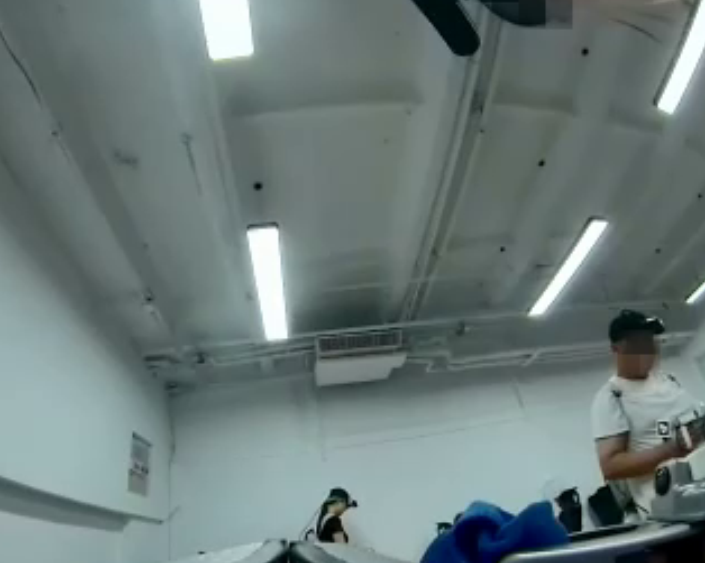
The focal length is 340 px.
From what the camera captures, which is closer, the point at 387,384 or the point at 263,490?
the point at 263,490

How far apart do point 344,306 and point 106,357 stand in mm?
2452

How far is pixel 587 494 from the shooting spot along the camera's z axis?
10.857 ft

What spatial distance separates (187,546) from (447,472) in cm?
297.7

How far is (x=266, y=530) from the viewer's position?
2.701 m

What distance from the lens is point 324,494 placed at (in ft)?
10.016

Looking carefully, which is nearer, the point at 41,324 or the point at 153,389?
the point at 41,324

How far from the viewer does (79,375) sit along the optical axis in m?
1.854

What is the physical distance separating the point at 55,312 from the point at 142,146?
1246 millimetres

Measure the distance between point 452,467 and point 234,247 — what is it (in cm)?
324.1

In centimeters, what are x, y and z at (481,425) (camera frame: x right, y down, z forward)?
(162.3, 165.2, 381.8)

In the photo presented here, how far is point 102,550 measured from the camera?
1.569 metres

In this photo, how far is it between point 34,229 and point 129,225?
680 millimetres

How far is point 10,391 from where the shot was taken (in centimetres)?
116.1

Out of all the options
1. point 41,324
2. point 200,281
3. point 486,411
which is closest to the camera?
point 41,324

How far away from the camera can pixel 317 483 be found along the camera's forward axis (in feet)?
10.240

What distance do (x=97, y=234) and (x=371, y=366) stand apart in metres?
2.894

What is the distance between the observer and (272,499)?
2.937 metres

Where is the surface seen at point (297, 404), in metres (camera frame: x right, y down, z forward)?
(-0.618, 1.420, 3.696)

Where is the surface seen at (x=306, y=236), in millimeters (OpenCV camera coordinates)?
(-390, -396, 2983)

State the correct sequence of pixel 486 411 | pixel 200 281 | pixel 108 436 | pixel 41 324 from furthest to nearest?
pixel 486 411, pixel 200 281, pixel 108 436, pixel 41 324

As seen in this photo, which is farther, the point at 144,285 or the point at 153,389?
the point at 153,389

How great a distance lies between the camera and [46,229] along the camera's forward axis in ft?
5.842
